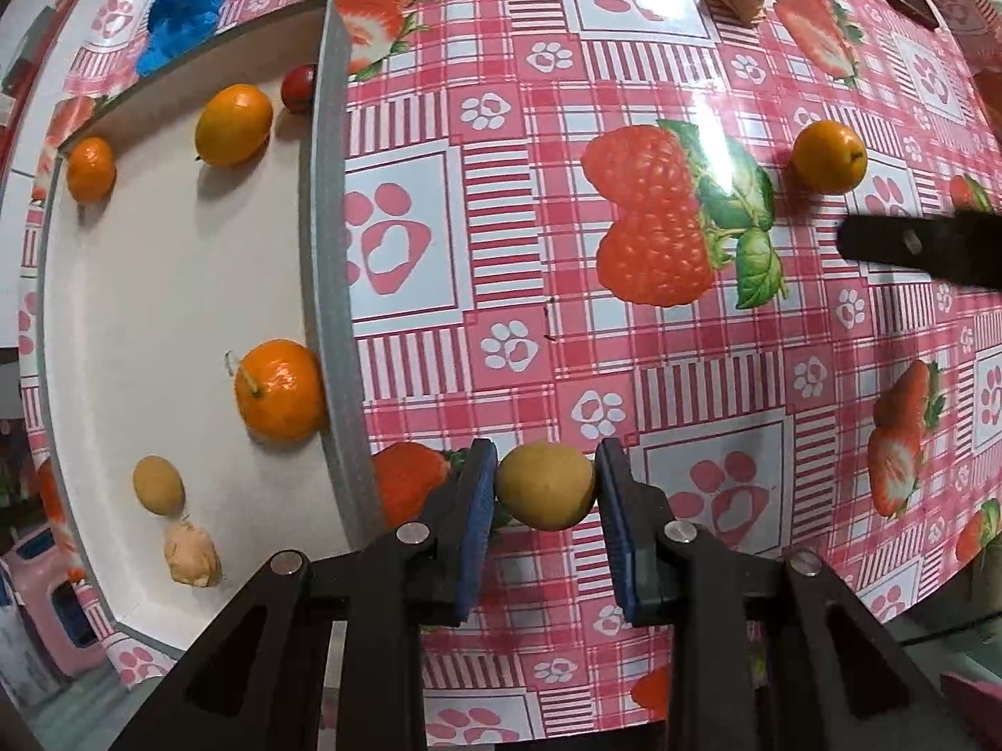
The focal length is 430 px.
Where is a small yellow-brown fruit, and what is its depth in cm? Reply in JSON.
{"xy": [545, 485], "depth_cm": 10.7}
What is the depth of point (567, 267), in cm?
16.9
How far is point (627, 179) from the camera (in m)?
0.17
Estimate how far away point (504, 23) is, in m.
0.17
